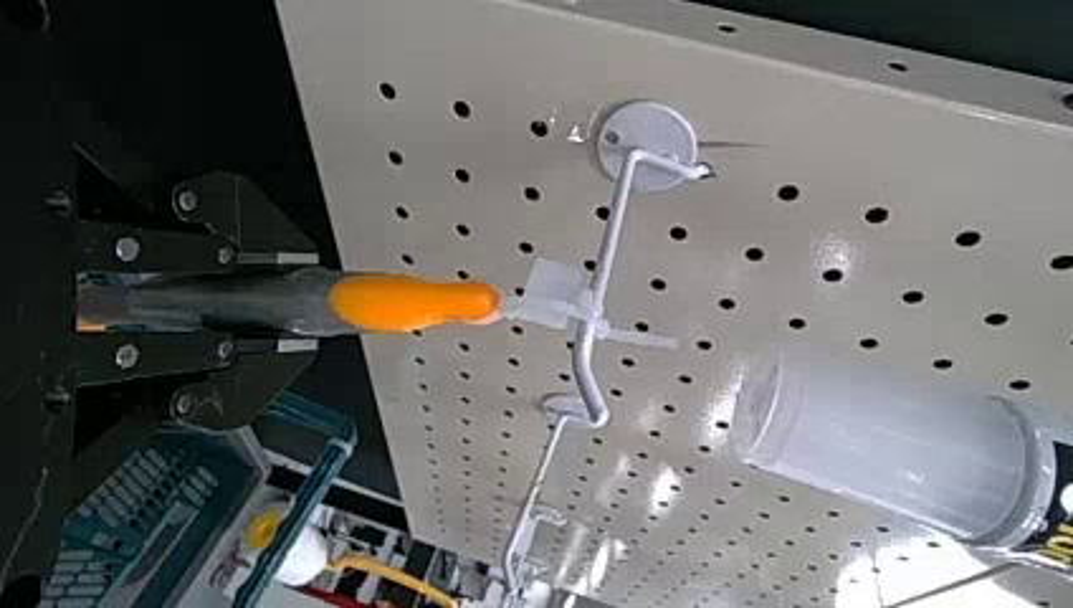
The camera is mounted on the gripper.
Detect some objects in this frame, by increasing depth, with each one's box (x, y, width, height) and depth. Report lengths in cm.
clear plastic cup: [734, 352, 316, 193], 11.0 cm
white pegboard: [281, 0, 792, 608], 17.1 cm

